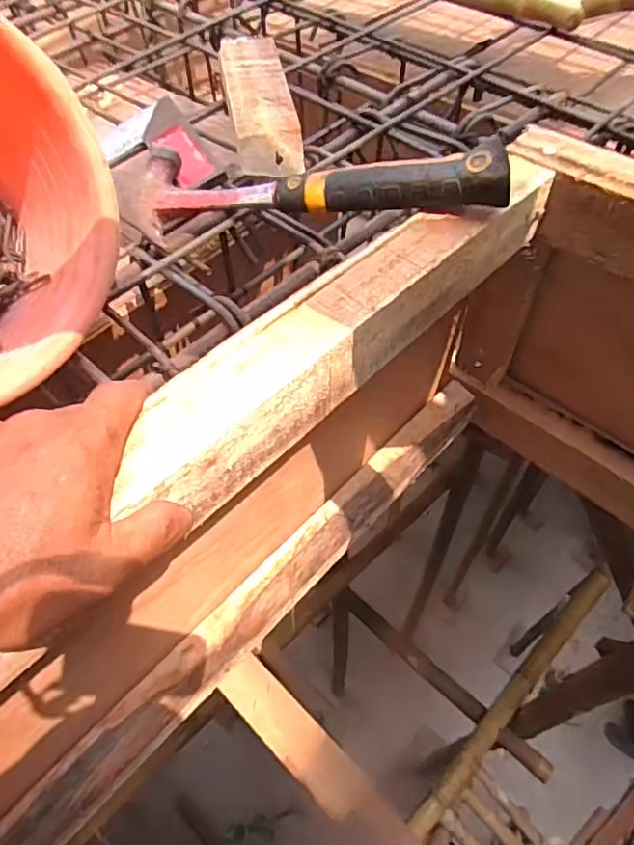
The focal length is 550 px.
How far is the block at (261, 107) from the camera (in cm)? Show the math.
Opposite edges: (248, 36), (275, 177)
Actual size ~ 12.6 cm
Size in the image = sqrt((275 - 248)**2 + (177 - 36)**2) = 144 px
Depth = focal length * actual size / size in the image = 550 * 12.6 / 144 = 48.1 cm
